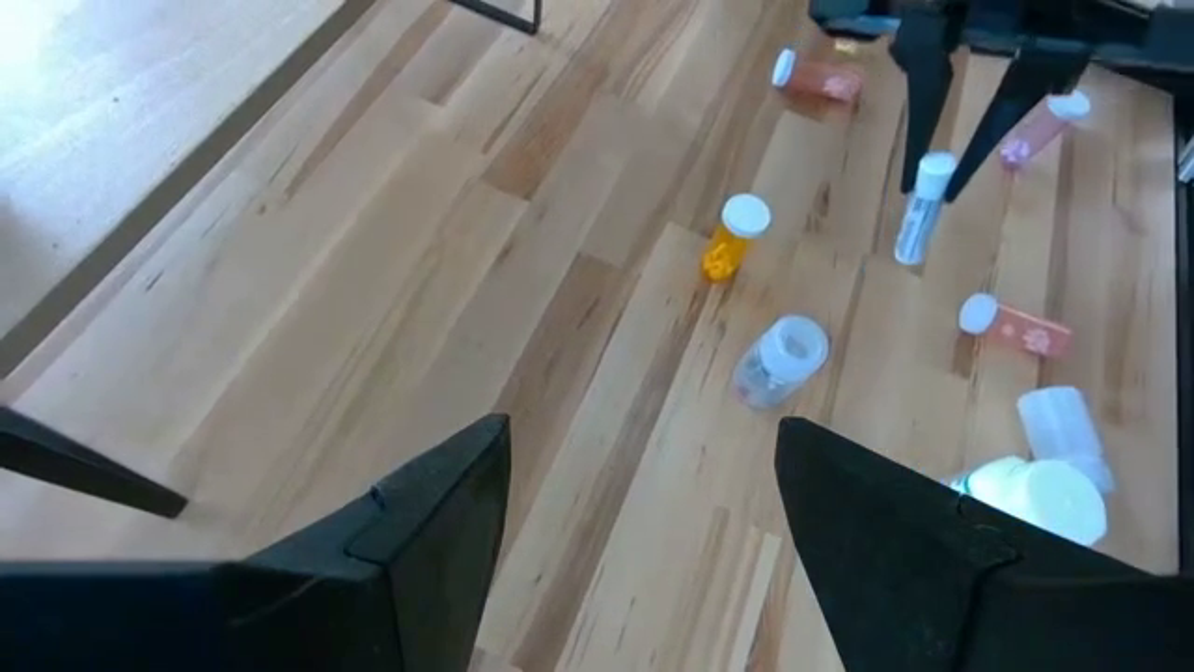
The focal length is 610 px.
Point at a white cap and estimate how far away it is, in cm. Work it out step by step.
Position in the image: (743, 213)
Endpoints: (722, 216), (769, 216)
Span in the image = 769 - 722 = 47 px
Physical span ≈ 2.7 cm
Depth = focal length · physical span / span in the image = 610 · 2.7 / 47 = 35.0 cm
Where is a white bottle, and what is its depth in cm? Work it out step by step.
Position in the image: (786, 357)
Endpoints: (758, 340), (801, 384)
Span in the image = √((801 - 758)² + (384 - 340)²) = 62 px
Physical span ≈ 3.2 cm
Depth = focal length · physical span / span in the image = 610 · 3.2 / 62 = 31.5 cm
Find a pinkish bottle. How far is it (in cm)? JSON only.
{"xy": [1064, 111], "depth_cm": 41.7}
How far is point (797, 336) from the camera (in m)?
0.317
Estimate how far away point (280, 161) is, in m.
0.392
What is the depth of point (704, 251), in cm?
40.2
